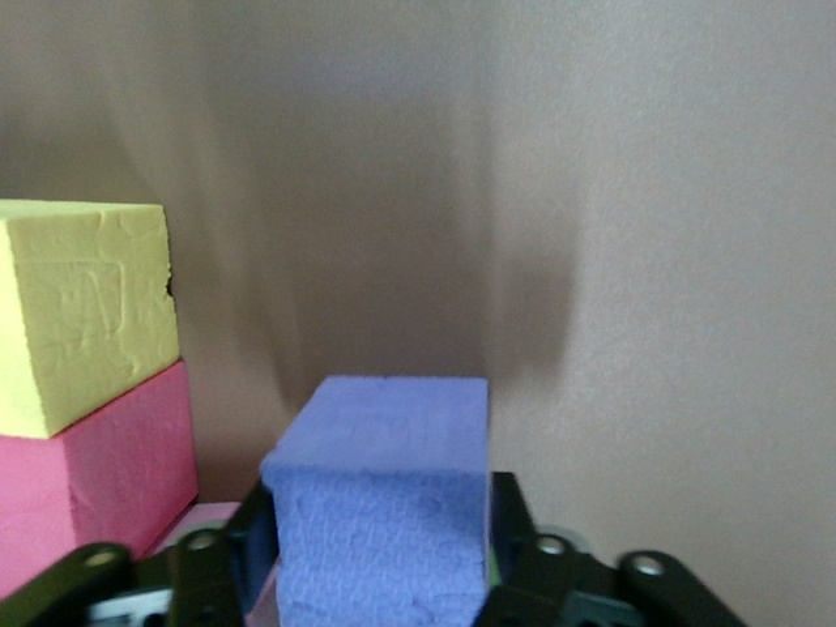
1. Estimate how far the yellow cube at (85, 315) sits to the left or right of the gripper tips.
I'd say 8.7 centimeters left.
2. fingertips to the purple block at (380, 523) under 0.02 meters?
No.
